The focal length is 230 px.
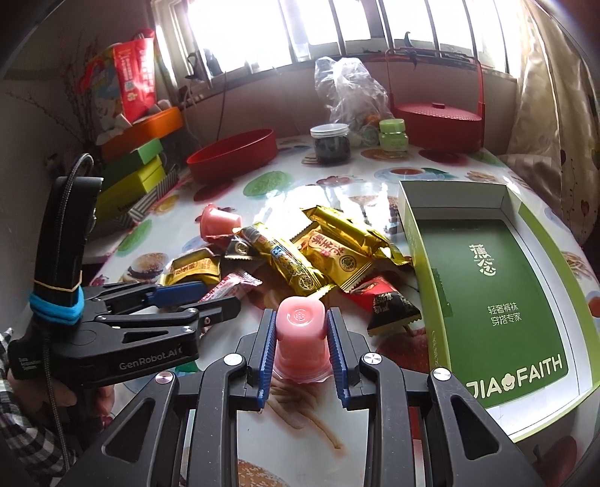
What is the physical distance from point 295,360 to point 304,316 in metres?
0.03

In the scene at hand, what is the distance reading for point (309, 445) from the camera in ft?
0.34

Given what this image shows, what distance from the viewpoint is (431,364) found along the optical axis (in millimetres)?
115

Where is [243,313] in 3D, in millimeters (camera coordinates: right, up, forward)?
(-47, -50, 187)

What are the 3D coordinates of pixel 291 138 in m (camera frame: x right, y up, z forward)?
(-0.020, 0.324, 0.585)

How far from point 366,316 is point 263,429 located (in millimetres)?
108

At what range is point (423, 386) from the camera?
64mm

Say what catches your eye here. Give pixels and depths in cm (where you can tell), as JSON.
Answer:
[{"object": "red lidded basket", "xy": [439, 120], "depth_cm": 32.5}, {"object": "crumpled clear plastic bag", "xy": [349, 94]}, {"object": "green box", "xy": [499, 300]}, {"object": "red oval tub", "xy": [233, 156], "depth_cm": 40.4}, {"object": "small green jar", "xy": [393, 135], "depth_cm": 34.7}, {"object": "dark jar", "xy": [332, 144], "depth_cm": 37.2}]

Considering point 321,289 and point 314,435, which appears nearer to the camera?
point 314,435

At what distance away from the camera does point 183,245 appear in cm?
28.9

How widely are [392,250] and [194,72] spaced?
819 millimetres

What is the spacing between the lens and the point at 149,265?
27.4cm

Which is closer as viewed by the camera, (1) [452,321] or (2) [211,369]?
(2) [211,369]

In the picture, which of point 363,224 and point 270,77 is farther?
point 270,77

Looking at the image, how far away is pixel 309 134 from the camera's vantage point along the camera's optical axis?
1.975ft

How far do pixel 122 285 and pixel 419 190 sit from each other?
1.015 feet

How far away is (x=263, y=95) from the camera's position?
549 mm

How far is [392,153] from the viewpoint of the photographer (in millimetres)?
367
